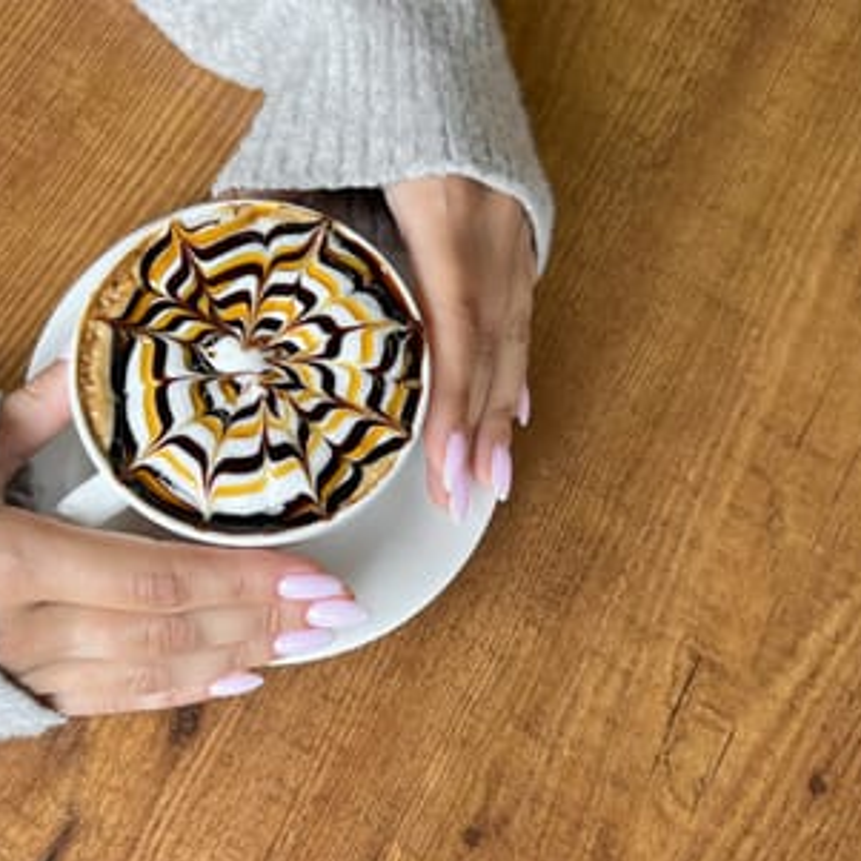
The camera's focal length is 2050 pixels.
Estimate how far the white coffee cup at (124, 499) lies from the cappuccino at (250, 370) in the physical scene. In cm, please. A rough figure will do. Tell me briefly.
Answer:
Estimated: 5 centimeters.
Please tell me the depth of the spot at (507, 805) as seen from the camera. In cm, please. A rough figure will do. Answer in a sentence.
Answer:
I'd say 66 centimeters.
Give the depth of the cappuccino relative to the camera. In cm, please. A rough figure will do. Tell me briefly.
Answer:
About 60 centimeters from the camera.
Where along the depth axis is the white coffee cup, counting from the camera in cm? A rough figure will do. Tell me briefly.
Answer:
Roughly 61 centimeters from the viewpoint.
